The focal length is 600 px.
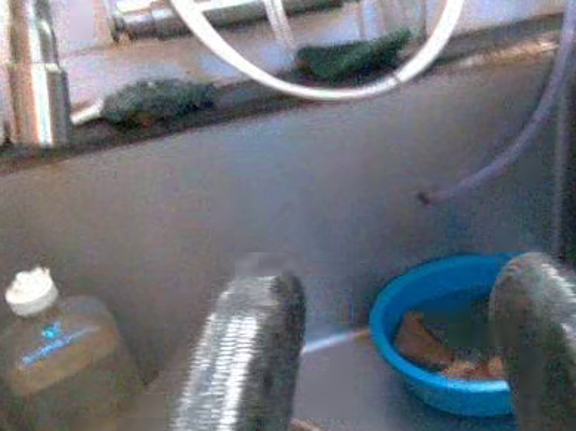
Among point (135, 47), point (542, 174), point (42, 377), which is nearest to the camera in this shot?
point (42, 377)

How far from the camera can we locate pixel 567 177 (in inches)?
19.07

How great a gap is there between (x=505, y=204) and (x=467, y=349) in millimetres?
139

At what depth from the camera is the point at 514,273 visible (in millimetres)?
90

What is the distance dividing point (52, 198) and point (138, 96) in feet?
0.292

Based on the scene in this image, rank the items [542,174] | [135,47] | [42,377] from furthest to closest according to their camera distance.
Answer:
[542,174] > [135,47] > [42,377]

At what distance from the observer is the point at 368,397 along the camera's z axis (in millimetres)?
441

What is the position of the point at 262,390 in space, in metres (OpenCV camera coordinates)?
(-0.003, 0.019, 0.064)

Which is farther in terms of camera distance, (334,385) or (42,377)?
(334,385)

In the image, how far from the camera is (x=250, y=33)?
1.452ft

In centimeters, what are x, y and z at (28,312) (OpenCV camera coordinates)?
(-15.9, 6.0, 37.8)

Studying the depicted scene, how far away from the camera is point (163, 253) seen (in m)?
0.439

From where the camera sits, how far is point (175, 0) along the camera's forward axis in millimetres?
390

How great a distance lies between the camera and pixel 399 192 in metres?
0.474

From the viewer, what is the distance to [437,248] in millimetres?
501

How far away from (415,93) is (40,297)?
296 millimetres

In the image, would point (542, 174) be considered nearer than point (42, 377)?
No

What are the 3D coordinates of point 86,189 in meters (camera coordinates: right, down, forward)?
(-0.134, -0.017, 0.412)

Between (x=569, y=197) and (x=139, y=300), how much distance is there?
36.6cm

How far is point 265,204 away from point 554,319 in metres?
0.380

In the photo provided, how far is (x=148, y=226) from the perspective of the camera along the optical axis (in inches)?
16.92

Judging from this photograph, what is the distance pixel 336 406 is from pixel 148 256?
180 millimetres

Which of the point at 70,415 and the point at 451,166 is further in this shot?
the point at 451,166
